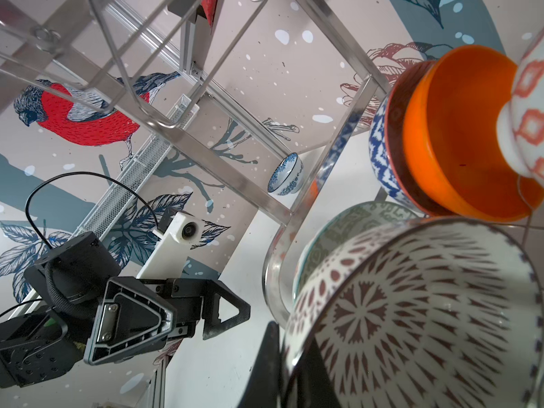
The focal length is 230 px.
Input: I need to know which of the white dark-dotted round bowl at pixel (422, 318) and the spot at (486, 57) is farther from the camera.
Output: Comparing the spot at (486, 57) and the white dark-dotted round bowl at pixel (422, 318), the more distant object is the spot at (486, 57).
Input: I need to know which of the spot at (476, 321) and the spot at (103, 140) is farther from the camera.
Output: Comparing the spot at (103, 140) and the spot at (476, 321), the more distant object is the spot at (103, 140).
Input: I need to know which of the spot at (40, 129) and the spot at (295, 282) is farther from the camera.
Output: Comparing the spot at (295, 282) and the spot at (40, 129), the more distant object is the spot at (40, 129).
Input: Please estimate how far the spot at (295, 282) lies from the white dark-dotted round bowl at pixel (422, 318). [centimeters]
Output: The spot at (295, 282) and the white dark-dotted round bowl at pixel (422, 318) are 7.3 centimetres apart.
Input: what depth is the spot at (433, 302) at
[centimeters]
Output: Seen from the camera, the spot at (433, 302) lies at a depth of 11.8 centimetres.
